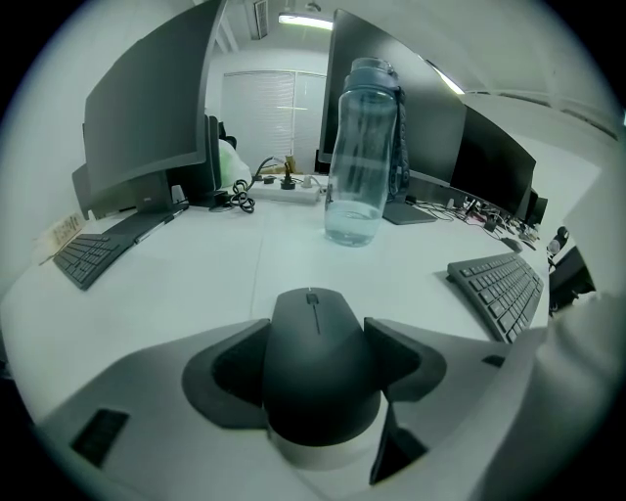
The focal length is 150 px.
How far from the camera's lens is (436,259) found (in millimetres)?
204

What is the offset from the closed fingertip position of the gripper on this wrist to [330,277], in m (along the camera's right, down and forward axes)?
(0.007, -0.022, 0.048)

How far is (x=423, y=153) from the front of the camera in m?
0.300

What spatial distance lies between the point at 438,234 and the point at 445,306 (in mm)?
252

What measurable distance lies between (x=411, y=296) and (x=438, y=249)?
17.3 centimetres

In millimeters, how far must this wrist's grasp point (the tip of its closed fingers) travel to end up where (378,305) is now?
54

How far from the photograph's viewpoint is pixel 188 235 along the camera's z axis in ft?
0.681

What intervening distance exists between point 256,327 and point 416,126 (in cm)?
46.6

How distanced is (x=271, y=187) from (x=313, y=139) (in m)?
2.388

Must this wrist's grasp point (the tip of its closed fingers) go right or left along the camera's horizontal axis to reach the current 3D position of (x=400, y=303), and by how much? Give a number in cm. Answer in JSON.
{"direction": "right", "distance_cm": 7.6}

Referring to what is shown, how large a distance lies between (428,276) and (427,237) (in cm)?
15.5

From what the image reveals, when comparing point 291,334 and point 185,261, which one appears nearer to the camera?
point 291,334

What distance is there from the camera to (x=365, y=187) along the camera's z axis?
169 mm

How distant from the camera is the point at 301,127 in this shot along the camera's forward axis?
1.990 metres

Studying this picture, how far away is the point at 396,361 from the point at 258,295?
11.9 cm

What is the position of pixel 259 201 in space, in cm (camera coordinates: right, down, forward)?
(-15.6, -13.1, 38.1)

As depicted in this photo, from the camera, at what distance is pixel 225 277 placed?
0.142 metres

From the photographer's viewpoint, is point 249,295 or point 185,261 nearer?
point 249,295

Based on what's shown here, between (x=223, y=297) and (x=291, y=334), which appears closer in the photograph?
(x=291, y=334)

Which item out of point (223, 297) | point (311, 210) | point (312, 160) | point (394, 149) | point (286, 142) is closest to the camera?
point (223, 297)

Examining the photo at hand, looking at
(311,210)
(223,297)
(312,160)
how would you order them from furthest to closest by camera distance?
(312,160)
(311,210)
(223,297)

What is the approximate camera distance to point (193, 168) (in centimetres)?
31.1

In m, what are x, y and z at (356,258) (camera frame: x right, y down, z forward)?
(0.053, 0.013, 0.191)

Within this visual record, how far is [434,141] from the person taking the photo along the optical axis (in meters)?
0.291

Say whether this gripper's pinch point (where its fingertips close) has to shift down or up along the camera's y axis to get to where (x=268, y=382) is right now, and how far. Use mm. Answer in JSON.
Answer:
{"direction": "down", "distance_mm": 17}

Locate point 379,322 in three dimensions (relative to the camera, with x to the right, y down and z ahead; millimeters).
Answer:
(41, 48, 86)

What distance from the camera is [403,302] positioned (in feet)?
0.433
